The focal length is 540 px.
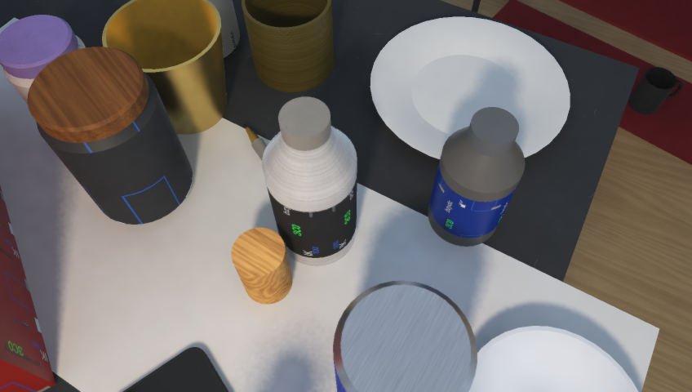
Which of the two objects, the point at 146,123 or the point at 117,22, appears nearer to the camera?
the point at 146,123

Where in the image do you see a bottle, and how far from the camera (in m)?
(476, 178), 0.351 m

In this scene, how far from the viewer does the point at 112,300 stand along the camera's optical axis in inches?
15.87

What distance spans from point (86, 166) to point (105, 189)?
0.029m

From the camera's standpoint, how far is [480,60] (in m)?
0.523

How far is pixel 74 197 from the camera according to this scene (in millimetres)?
450

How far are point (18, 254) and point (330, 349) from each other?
0.256 metres

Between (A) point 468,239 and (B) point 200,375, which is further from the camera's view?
(A) point 468,239

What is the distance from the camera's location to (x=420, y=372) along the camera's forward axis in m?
0.267

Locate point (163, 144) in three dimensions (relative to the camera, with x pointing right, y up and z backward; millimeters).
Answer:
(-131, 37, -387)

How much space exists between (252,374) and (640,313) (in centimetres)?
108.5

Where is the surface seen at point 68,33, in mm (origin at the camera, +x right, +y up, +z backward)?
(-213, 124, -413)

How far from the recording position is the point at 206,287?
40.8cm

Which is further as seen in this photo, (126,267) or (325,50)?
(325,50)

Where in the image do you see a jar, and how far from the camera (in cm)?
[112, 133], 34.4 cm

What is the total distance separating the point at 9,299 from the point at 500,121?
1.137ft

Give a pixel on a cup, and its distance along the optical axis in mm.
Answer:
[174, 44], 480 mm

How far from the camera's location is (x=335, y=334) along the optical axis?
280 millimetres

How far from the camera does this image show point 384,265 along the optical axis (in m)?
0.416

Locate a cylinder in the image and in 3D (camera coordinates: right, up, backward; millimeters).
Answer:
[263,265], at (-55, -46, -359)

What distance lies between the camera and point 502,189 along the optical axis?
35.5 centimetres
